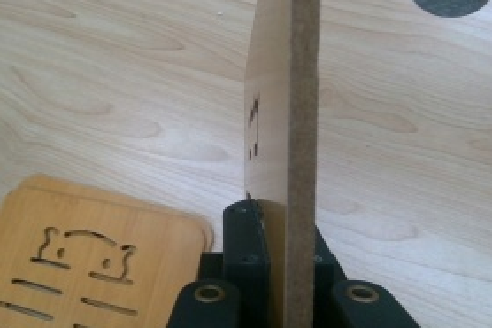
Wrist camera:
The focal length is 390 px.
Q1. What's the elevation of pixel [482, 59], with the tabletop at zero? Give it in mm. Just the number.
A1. 0

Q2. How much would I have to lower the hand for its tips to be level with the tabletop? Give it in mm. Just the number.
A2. 106

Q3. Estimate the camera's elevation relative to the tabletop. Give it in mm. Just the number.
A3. 215

